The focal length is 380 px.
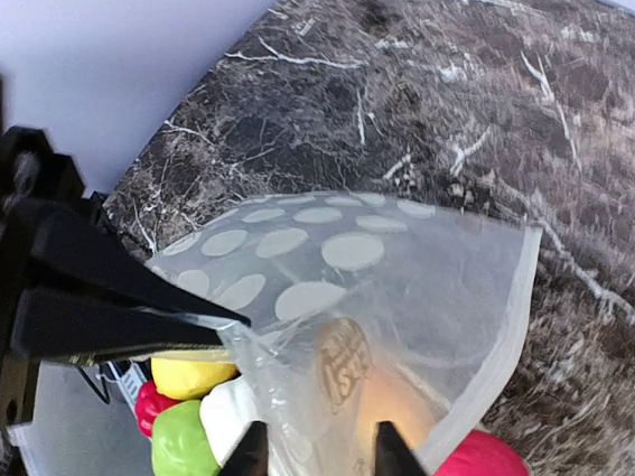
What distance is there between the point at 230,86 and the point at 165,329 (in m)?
0.547

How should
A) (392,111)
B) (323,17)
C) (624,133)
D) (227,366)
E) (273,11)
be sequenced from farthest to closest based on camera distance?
(273,11) > (323,17) > (392,111) > (624,133) > (227,366)

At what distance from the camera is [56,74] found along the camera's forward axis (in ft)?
1.585

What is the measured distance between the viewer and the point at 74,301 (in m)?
0.095

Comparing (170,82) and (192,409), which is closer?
(192,409)

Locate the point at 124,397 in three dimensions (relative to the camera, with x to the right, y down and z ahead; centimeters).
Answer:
(-26.4, 21.6, 45.0)

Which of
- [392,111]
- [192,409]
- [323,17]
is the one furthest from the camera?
[323,17]

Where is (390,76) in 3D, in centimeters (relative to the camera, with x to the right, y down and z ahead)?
(9.1, -20.3, 44.9)

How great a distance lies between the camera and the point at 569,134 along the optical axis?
1.081 feet

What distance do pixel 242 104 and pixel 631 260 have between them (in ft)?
1.743

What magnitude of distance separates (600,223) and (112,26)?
2.357ft

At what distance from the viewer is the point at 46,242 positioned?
0.309ft

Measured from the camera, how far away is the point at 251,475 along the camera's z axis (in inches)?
2.70

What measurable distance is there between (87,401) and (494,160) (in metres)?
0.636

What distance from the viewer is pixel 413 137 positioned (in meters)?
0.405

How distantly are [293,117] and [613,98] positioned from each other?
15.63 inches

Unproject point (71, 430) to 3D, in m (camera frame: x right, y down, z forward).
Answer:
(-0.400, 0.310, 0.479)

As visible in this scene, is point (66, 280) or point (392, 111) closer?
point (66, 280)

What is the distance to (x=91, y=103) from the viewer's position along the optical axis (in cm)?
55.1

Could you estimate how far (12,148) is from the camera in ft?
0.325

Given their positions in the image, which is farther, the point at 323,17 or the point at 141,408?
the point at 323,17

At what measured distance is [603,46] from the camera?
13.32 inches

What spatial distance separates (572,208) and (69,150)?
73.7 centimetres
